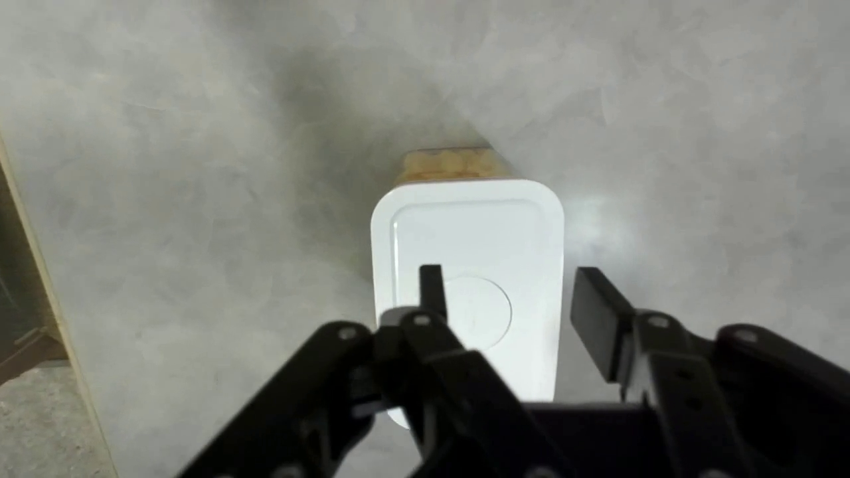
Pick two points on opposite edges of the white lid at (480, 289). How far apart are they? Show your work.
Real size ~ 10.7 cm
Opposite edges: (374, 289), (561, 289)
Apparent size = 561 - 374 = 187 px
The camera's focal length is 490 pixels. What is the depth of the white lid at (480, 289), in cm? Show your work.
Depth = focal length * real size / apparent size = 490 * 10.7 / 187 = 28.0 cm
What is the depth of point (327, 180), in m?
0.419
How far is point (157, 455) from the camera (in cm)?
52.7
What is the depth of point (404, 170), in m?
0.404
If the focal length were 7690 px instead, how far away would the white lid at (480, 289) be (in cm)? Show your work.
Depth = focal length * real size / apparent size = 7690 * 10.7 / 187 = 440.0 cm
